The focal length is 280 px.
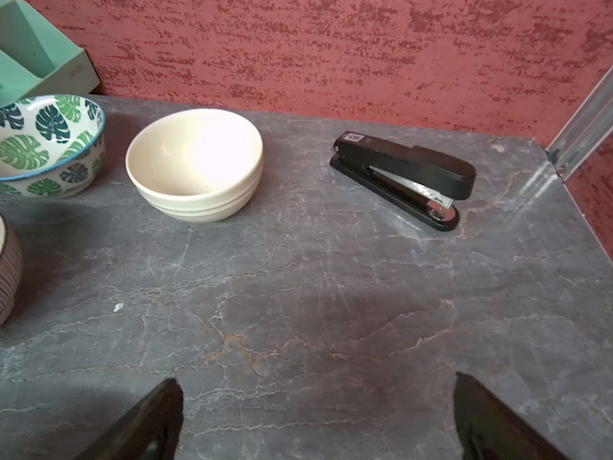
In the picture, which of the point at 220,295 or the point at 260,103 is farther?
the point at 260,103

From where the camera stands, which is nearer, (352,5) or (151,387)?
(151,387)

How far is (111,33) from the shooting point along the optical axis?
0.377 metres

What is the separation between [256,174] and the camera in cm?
24.4

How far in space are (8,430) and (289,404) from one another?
6.91 inches

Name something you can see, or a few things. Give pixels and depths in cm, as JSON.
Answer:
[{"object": "stapler", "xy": [403, 178], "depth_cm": 28.6}, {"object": "cream bowl", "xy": [194, 165], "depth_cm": 29.6}, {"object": "wall", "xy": [351, 43], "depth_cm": 34.9}]

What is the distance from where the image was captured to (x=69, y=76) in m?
0.373

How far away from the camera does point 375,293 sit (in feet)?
0.800

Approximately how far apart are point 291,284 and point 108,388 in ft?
0.472

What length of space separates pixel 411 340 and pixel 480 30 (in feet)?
1.092

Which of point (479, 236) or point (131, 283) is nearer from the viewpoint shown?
point (131, 283)

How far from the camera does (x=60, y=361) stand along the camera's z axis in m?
0.204

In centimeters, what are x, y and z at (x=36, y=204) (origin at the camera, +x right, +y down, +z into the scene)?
(-26.7, -2.3, 28.6)

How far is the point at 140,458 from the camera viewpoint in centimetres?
7.7

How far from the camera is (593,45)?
0.317 meters

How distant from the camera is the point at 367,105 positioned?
1.322 ft

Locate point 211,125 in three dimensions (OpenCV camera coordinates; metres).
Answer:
(-0.095, -0.097, 0.285)

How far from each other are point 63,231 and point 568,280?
475mm
